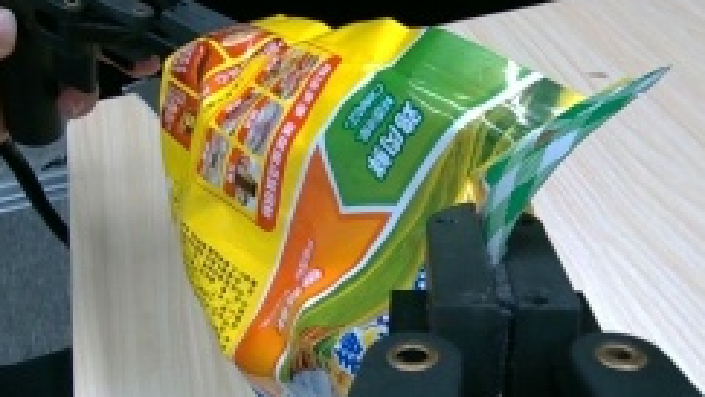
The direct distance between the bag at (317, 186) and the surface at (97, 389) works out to 0.220 metres.
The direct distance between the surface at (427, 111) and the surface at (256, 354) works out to 0.087 metres.
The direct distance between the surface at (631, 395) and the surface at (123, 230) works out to 0.371 metres.
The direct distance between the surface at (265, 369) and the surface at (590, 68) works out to 0.390 metres.
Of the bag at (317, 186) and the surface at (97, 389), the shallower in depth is the bag at (317, 186).
